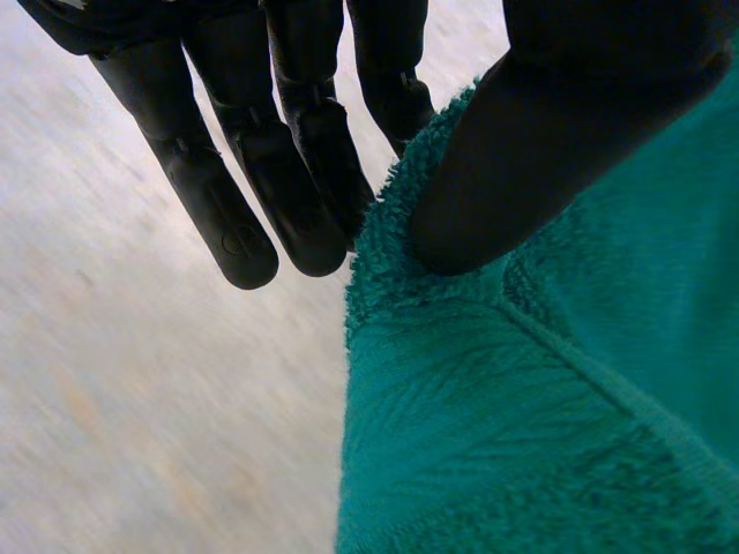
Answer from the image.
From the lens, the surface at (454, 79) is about 55 centimeters away.
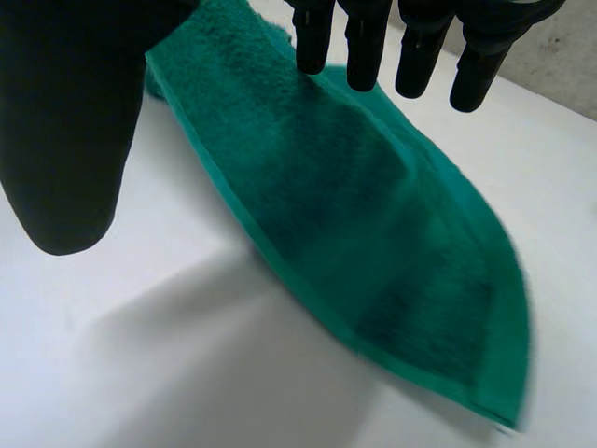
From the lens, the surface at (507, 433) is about 15 centimeters away.
